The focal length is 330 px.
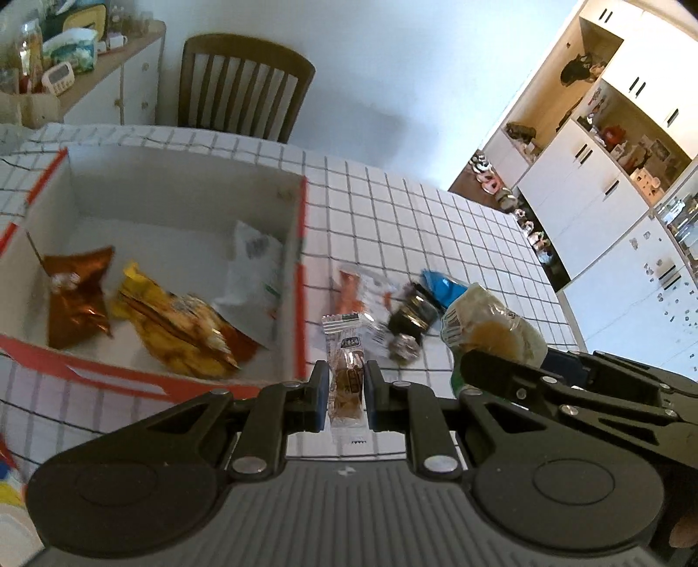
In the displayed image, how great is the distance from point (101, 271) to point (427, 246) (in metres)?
0.433

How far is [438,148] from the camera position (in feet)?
4.002

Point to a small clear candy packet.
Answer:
[347, 375]

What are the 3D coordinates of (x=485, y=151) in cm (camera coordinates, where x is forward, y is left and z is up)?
(271.1, -134.0, 132.8)

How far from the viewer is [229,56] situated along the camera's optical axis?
0.777 m

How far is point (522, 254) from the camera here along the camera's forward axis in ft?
1.962

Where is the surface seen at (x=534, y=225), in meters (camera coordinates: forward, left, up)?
(2.237, -1.497, 0.518)

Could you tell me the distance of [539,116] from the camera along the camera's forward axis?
7.735 feet

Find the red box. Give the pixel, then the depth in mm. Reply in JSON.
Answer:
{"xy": [301, 279], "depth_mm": 241}

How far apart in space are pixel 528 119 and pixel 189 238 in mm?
3216

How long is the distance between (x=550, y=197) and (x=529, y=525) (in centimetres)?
260.1

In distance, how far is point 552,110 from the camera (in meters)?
2.233

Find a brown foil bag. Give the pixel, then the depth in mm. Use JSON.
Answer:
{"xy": [76, 297], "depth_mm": 212}

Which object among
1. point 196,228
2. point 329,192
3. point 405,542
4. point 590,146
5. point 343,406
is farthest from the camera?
point 590,146

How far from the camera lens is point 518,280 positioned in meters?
0.543

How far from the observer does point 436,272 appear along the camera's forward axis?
44.0 centimetres

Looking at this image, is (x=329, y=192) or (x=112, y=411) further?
(x=329, y=192)

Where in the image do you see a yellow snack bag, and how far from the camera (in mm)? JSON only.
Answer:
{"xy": [175, 332], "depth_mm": 216}

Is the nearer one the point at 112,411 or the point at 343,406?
the point at 343,406

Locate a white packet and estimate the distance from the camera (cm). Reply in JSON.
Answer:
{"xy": [258, 279], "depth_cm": 30.4}

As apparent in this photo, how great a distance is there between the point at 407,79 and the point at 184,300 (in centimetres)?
108.6

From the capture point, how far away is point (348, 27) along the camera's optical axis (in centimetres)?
77.7
